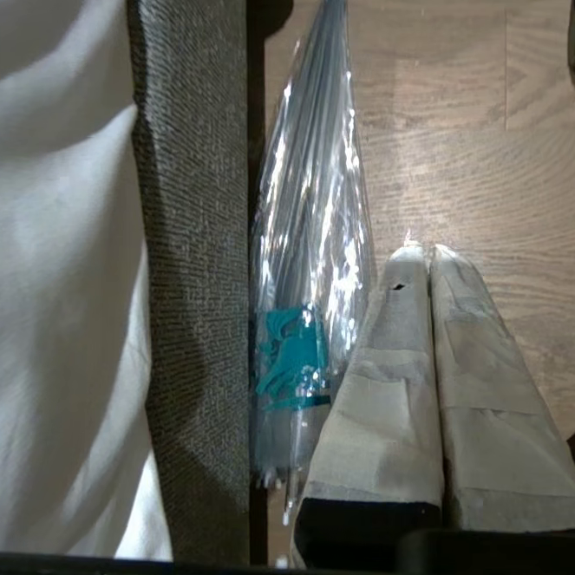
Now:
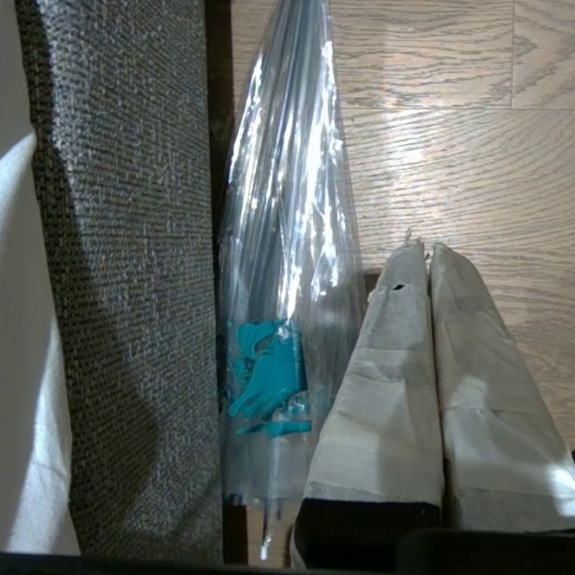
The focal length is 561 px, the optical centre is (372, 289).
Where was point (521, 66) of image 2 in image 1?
[513, 92]
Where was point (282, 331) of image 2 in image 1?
[305, 314]
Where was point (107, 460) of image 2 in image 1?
[170, 377]
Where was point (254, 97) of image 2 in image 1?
[284, 117]
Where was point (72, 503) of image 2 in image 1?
[148, 407]
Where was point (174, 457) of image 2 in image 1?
[216, 402]
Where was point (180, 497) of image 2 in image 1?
[219, 441]
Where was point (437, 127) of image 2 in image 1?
[441, 144]
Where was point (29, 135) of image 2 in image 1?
[133, 105]
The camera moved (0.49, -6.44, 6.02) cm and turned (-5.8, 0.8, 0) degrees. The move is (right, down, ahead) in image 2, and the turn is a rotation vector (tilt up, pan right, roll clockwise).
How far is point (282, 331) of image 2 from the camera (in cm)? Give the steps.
Match in image 1: (305, 314)
Lens distortion: small
With the camera's turn undone = (305, 314) rotated by (5.8, -0.8, 0) degrees = (297, 257)
Shift in y = 257 - 331 = -74 px
Pixels from centre = 257 - 289 = -32 px
Depth = (focal length · move down - pixels from centre · move ahead) / shift = (561 · (-6.44) - (-32) · 6.02) / (-74) = (-3612.84 - (-192.64)) / (-74) = -3420.2 / (-74) = 46.2 cm
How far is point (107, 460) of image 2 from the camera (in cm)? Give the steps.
Match in image 1: (170, 377)
Lens distortion: small
With the camera's turn undone = (170, 377) rotated by (5.8, -0.8, 0) degrees = (163, 320)
Shift in y = 320 - 460 = -140 px
Pixels from centre = 320 - 289 = 31 px
Depth = (focal length · move down - pixels from centre · move ahead) / shift = (561 · (-6.44) - 31 · 6.02) / (-140) = (-3612.84 - 186.62) / (-140) = -3799.46 / (-140) = 27.1 cm
